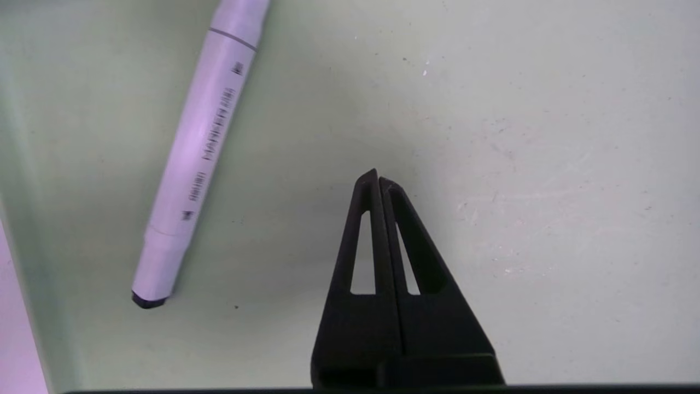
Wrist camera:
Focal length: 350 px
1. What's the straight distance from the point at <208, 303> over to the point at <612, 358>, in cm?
Roughly 18 cm.
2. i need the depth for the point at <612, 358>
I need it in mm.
Roughly 152 mm.
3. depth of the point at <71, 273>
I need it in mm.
Roughly 165 mm.
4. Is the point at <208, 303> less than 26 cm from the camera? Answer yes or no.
Yes.
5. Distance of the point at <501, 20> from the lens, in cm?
Roughly 14 cm.
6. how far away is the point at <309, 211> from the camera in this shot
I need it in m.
Roughly 0.15 m.
